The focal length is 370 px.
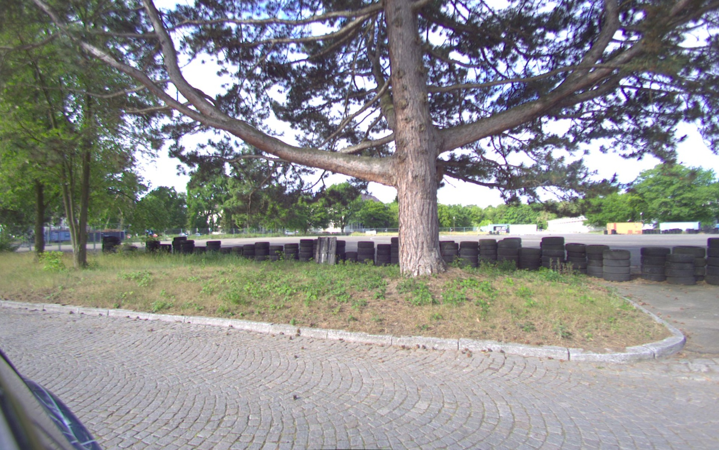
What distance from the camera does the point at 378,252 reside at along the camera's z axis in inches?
567

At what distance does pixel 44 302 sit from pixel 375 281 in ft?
23.9

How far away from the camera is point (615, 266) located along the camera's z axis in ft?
32.9

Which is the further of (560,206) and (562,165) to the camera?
(560,206)

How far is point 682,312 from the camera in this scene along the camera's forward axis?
634 centimetres

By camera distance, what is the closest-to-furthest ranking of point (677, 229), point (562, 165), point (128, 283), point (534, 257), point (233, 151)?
point (562, 165), point (128, 283), point (534, 257), point (233, 151), point (677, 229)

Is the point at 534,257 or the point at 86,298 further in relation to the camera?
the point at 534,257

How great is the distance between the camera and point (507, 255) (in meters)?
12.6

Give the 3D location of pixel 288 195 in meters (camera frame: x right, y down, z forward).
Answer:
(-2.39, -1.00, 13.74)

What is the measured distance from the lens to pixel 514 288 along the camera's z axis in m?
6.72

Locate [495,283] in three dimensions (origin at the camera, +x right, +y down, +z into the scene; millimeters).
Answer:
(2718, 1108, 7171)

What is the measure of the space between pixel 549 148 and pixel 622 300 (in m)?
4.10

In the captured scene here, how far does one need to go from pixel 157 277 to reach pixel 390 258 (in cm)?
788

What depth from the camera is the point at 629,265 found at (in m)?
9.86

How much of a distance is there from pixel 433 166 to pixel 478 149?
219 inches

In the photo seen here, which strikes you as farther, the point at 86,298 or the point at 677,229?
the point at 677,229

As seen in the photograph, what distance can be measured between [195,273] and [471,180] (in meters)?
8.72

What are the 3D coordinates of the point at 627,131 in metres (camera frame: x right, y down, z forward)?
(8.11, -2.64, 11.09)

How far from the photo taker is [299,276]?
410 inches

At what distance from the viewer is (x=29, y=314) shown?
7.63m

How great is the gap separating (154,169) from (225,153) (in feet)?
10.9

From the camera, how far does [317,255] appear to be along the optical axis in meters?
14.8

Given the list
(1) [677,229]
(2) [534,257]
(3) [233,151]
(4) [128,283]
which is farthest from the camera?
(1) [677,229]
